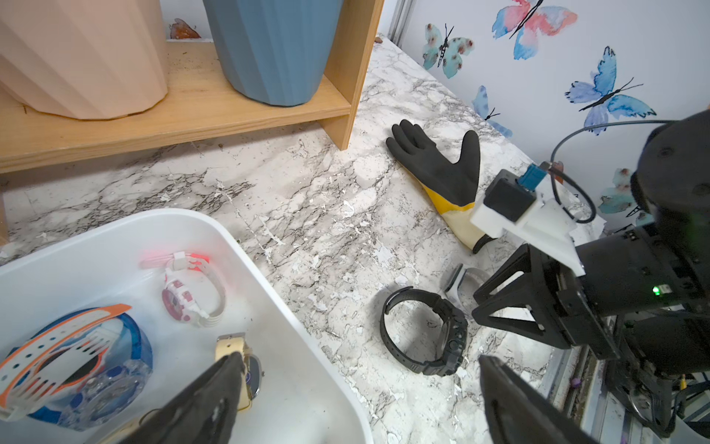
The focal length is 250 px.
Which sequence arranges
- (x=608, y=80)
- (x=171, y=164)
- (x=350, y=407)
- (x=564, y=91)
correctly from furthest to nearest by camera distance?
(x=564, y=91) > (x=608, y=80) > (x=171, y=164) > (x=350, y=407)

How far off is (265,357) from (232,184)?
190mm

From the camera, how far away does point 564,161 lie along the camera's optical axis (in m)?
0.587

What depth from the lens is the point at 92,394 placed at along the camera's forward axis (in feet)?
0.488

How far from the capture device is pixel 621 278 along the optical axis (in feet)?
0.562

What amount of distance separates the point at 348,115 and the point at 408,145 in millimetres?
121

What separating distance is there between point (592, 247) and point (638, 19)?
519 millimetres

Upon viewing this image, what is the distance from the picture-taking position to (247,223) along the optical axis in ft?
0.917

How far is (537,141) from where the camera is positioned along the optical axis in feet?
2.007

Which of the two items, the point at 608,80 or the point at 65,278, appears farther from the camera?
the point at 608,80

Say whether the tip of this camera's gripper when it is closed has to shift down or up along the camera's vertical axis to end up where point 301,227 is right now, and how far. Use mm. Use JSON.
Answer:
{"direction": "up", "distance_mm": 49}

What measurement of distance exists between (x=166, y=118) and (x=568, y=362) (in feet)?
1.658

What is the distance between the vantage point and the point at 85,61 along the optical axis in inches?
6.66

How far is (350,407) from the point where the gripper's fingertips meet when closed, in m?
0.095

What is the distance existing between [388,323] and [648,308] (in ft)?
0.639

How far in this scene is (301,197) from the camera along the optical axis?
1.053ft

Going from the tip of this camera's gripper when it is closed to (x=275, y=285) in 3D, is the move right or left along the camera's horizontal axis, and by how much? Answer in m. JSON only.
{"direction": "left", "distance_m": 0.084}

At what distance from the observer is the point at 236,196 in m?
0.294

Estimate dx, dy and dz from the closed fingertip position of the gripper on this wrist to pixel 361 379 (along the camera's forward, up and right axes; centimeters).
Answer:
(13.3, -8.1, 0.3)

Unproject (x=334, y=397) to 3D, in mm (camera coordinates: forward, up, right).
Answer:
(182, -117, -18)

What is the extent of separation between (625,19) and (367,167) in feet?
1.750

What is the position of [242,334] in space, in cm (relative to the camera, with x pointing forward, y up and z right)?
(16.2, -6.6, -7.5)

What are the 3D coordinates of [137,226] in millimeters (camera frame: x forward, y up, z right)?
(187, 0, -167)

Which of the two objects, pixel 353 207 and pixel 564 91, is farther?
pixel 564 91

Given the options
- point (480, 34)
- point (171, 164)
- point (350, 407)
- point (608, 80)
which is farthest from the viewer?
point (480, 34)

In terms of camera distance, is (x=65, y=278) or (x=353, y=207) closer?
(x=65, y=278)

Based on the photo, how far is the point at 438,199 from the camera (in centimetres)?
37.2
